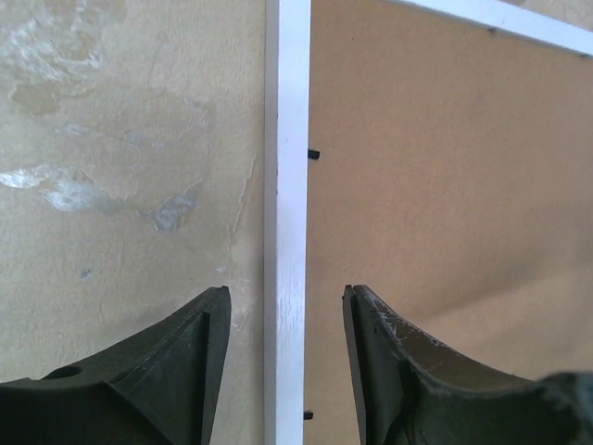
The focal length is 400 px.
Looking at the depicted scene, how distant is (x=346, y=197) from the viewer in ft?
0.670

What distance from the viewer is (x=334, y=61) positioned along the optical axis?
19.3cm

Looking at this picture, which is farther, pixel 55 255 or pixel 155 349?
pixel 55 255

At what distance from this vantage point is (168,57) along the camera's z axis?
0.162 meters

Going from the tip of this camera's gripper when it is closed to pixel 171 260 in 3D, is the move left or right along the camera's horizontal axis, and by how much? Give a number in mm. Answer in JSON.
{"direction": "left", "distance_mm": 51}

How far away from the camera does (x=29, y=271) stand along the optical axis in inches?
5.90

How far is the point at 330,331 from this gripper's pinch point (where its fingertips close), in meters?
0.073

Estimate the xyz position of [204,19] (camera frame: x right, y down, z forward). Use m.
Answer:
(-0.038, -0.084, 0.167)

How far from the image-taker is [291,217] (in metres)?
0.192

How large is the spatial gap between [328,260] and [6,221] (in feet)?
0.446

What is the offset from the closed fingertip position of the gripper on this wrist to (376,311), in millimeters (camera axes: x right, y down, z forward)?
(26, -1, -35)

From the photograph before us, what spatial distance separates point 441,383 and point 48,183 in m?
0.149

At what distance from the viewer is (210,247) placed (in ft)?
0.590

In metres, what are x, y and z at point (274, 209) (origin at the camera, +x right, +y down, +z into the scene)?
(-0.010, -0.006, 0.189)

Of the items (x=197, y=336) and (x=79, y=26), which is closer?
(x=197, y=336)

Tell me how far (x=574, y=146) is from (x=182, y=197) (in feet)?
0.935

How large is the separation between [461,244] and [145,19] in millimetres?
206

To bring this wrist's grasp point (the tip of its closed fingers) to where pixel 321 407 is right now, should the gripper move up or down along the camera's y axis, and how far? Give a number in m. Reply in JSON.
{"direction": "down", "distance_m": 0.074}

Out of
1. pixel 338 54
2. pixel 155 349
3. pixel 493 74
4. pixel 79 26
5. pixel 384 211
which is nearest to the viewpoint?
pixel 155 349

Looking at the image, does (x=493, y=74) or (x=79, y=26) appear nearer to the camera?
(x=79, y=26)

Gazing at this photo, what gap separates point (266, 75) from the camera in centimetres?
18.1

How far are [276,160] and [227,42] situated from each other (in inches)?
2.15

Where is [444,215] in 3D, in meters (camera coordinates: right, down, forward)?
(0.088, -0.004, 0.235)

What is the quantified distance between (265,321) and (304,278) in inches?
1.12

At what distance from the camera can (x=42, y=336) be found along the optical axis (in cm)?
15.4

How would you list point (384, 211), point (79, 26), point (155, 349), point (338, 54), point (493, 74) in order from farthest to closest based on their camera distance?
point (493, 74)
point (384, 211)
point (338, 54)
point (79, 26)
point (155, 349)

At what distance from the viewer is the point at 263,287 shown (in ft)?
0.637
